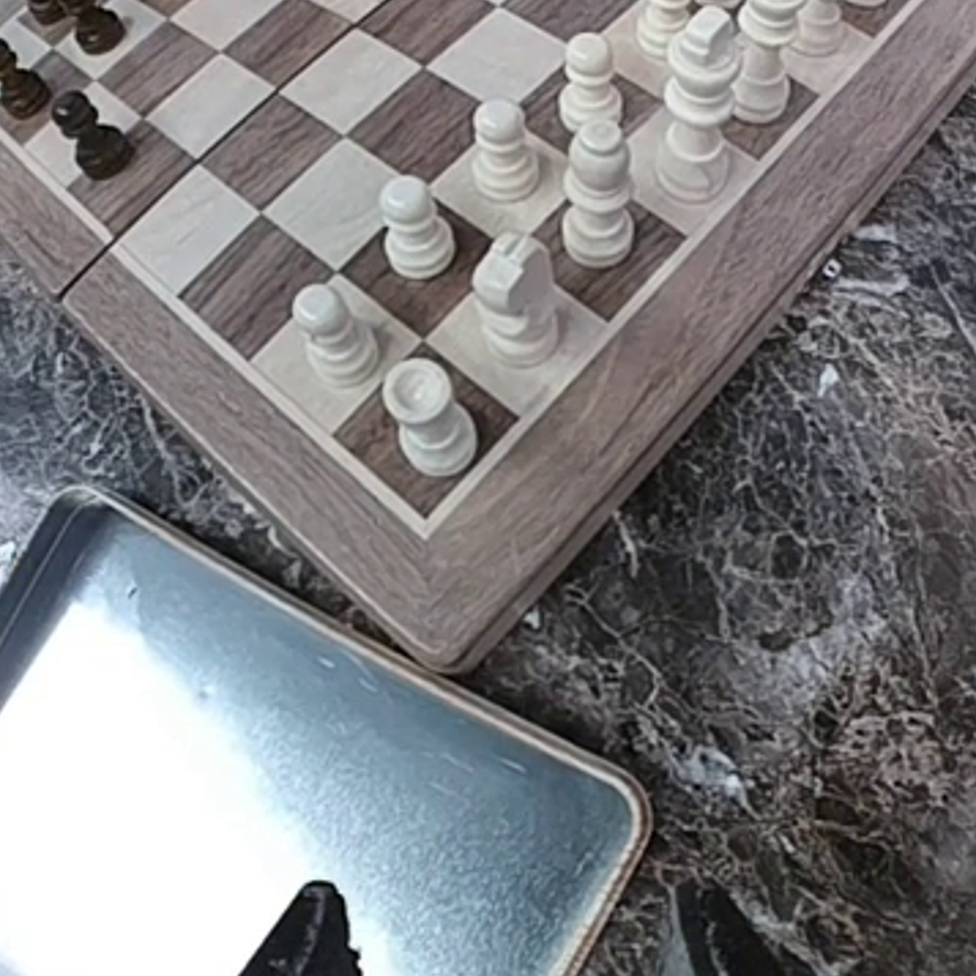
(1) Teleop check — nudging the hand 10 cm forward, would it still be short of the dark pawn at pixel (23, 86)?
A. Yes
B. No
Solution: A
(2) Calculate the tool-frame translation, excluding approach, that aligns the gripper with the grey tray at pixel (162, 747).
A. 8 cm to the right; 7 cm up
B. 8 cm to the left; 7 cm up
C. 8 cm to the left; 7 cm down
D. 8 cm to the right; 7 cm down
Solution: C
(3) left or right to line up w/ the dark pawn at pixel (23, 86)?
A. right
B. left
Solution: B
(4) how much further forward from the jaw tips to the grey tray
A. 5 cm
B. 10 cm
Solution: B
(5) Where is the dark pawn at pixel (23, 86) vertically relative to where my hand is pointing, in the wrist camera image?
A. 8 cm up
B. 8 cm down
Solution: A
